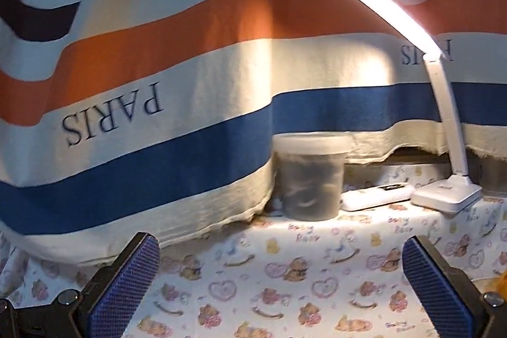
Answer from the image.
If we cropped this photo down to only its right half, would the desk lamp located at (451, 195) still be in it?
Yes.
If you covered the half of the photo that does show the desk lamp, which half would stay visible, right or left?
Left.
